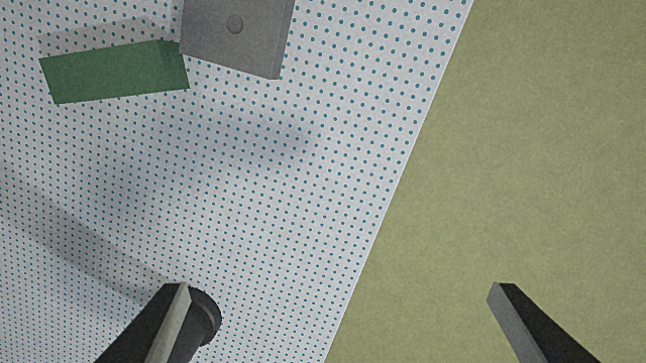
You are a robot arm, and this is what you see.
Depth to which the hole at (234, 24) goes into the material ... 0.3 cm
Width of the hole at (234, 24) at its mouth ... 1.7 cm
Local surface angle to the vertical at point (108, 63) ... 90°
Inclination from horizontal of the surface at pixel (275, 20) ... 1°
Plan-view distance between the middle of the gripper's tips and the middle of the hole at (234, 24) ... 17.1 cm
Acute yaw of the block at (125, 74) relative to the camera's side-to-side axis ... 7°
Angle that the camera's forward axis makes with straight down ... 21°
